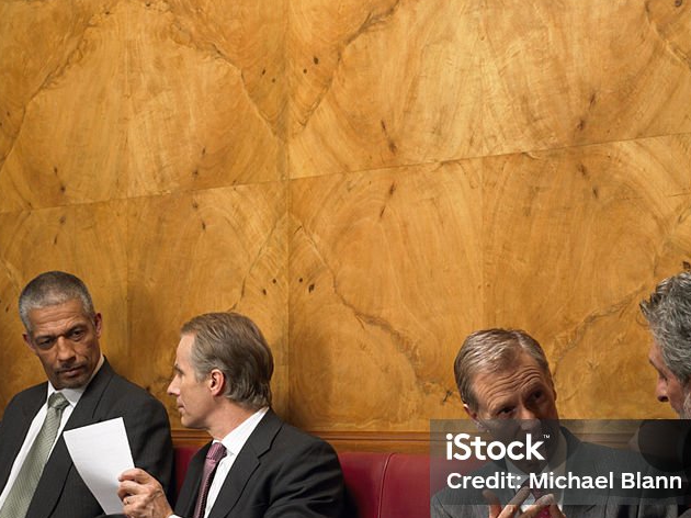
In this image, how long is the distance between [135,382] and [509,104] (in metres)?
1.82

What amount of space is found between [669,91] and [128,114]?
2114 mm

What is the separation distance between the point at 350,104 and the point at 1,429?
163cm

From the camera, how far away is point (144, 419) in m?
4.27

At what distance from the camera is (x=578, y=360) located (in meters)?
3.90

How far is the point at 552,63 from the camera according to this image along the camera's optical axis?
4.02 meters

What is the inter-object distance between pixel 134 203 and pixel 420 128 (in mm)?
1261

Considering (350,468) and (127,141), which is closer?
(350,468)

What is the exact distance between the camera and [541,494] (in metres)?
2.70

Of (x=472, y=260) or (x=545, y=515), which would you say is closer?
(x=545, y=515)

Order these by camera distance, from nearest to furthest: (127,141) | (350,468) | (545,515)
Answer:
(545,515), (350,468), (127,141)

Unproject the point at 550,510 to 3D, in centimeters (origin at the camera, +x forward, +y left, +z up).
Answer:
(255, -39, -48)

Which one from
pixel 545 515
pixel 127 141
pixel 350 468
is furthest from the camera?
pixel 127 141

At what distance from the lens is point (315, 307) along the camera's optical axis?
452 centimetres

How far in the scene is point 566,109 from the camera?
3986 millimetres

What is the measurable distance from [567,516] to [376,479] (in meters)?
1.17

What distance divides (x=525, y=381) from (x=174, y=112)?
2.18 m

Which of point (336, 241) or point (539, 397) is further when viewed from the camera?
point (336, 241)

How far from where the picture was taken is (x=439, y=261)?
423cm

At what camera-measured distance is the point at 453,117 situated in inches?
166

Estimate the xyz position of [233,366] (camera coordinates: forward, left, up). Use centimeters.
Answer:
(390, 33, -31)

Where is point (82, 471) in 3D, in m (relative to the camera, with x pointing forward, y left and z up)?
(3.75, 0.74, -0.59)

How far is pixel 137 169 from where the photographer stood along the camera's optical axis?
16.4ft
